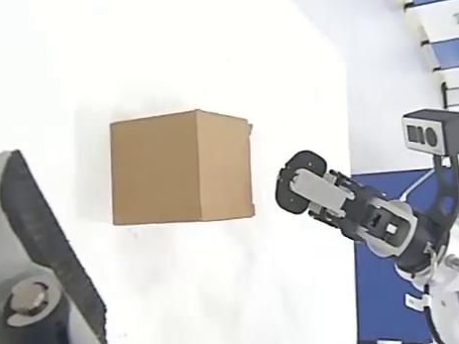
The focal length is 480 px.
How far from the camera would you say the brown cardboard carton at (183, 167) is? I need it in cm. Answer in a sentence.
The brown cardboard carton at (183, 167) sits 33.9 cm from the camera.
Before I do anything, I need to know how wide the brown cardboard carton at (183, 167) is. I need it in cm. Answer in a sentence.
Edge to edge, the brown cardboard carton at (183, 167) spans 10.7 cm.
